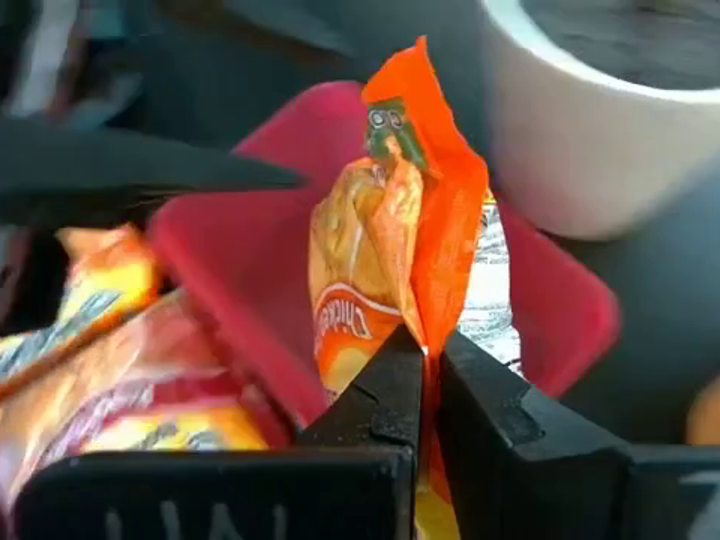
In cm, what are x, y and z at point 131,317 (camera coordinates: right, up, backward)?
(-11.9, -2.5, -26.3)

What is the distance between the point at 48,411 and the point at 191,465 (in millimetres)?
252

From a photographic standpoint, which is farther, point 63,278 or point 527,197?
point 527,197

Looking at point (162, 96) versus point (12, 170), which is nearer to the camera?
point (12, 170)

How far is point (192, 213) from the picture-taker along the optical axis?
0.873 feet

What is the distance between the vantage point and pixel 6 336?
15.5cm

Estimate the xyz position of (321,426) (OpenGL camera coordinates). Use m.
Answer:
(-0.005, -0.020, -0.065)

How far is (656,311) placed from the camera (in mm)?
255

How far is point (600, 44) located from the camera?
0.176 m

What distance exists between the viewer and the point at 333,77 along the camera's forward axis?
338 mm

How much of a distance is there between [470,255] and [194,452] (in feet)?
0.225

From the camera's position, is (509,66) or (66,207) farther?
(509,66)

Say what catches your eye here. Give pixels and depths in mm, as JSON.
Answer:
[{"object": "red bin", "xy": [542, 306], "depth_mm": 209}]

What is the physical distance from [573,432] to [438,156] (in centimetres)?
6.0

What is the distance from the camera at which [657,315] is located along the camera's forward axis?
254 millimetres

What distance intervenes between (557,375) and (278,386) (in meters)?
0.124

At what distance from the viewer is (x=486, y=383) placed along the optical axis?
0.250ft

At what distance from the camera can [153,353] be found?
245mm
